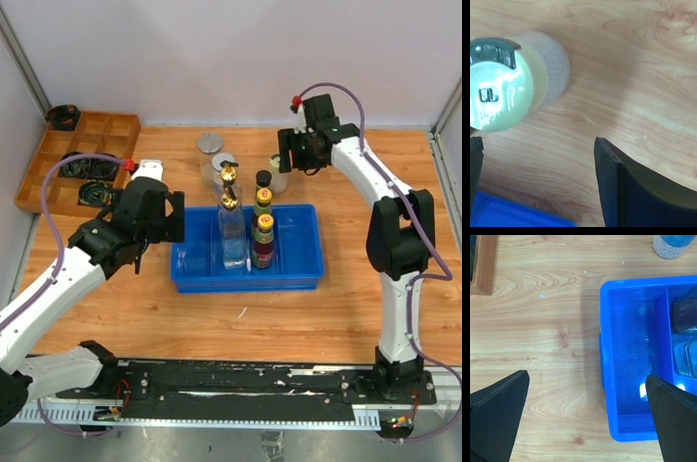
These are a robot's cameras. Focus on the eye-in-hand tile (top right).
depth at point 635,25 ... 22.6 centimeters.
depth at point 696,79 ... 23.4 centimeters.
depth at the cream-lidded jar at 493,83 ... 13.2 centimeters.
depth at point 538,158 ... 25.7 centimeters.
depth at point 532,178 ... 26.1 centimeters.
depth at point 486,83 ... 13.2 centimeters.
